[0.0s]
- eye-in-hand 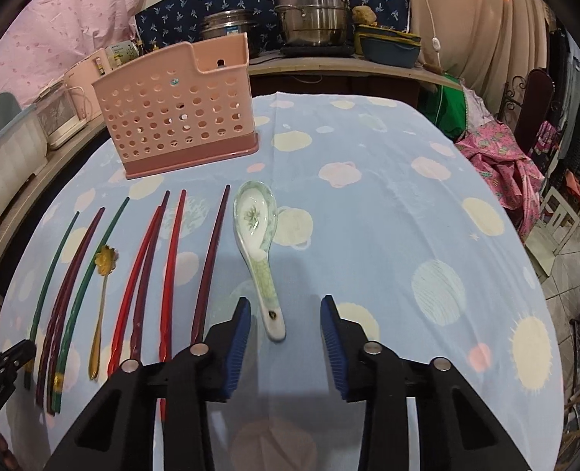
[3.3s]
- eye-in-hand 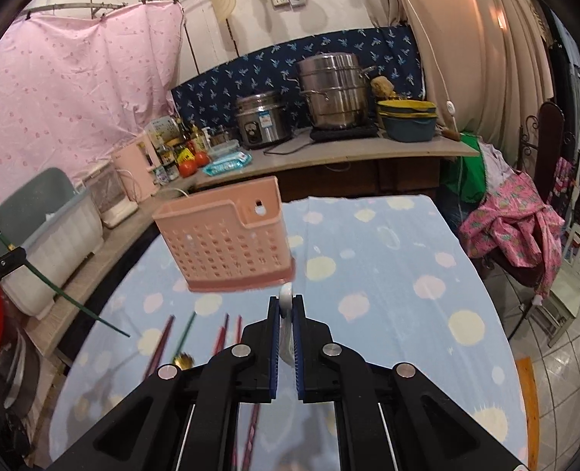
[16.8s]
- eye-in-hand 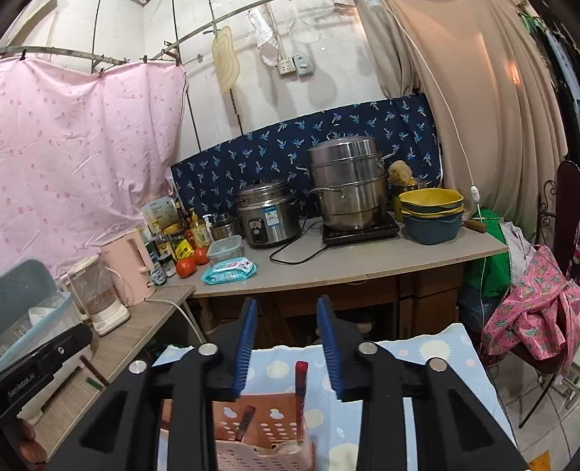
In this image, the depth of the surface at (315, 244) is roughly 93.2 cm.
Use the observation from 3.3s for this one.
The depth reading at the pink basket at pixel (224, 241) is 31.7 cm.
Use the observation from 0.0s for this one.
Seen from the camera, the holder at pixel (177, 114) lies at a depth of 21.2 cm.
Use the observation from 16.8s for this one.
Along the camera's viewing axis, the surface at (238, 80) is 113.3 cm out.
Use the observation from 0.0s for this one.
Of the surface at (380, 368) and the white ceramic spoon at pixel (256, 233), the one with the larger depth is the white ceramic spoon at pixel (256, 233).
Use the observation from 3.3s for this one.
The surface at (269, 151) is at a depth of 97.8 cm.
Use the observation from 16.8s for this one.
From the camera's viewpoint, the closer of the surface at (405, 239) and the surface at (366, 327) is the surface at (405, 239).
